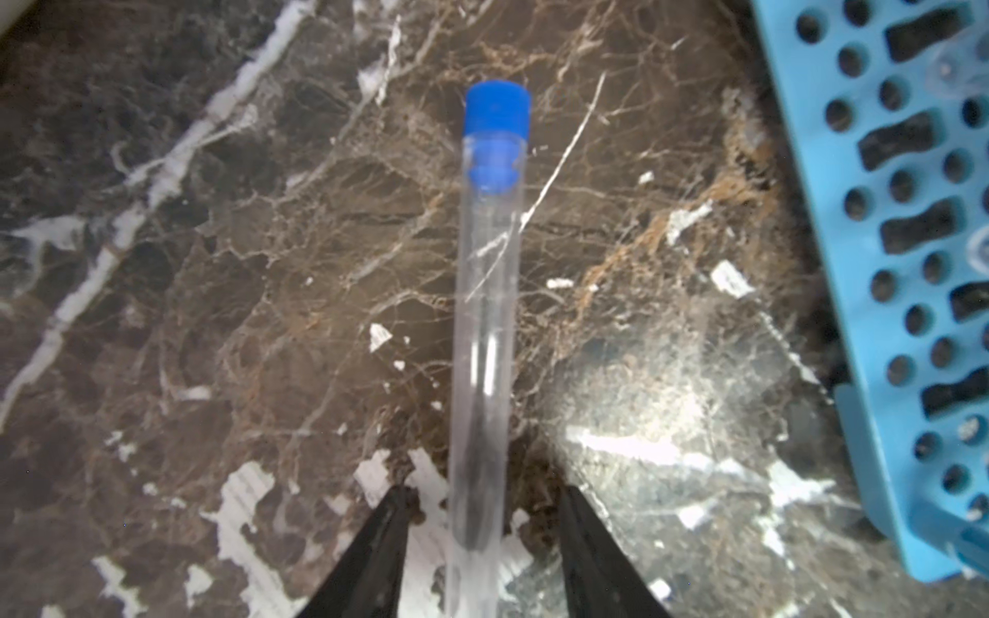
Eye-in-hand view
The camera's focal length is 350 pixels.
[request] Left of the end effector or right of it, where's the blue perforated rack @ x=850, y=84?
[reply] right
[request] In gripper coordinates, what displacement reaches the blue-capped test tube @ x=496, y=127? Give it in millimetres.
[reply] right 4mm, up 86mm, forward 32mm
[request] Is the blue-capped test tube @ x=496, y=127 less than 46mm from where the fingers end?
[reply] no
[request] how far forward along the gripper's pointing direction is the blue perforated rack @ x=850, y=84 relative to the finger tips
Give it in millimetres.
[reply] 30mm
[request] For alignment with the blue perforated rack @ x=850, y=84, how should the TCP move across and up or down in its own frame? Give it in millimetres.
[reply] right 86mm, up 95mm
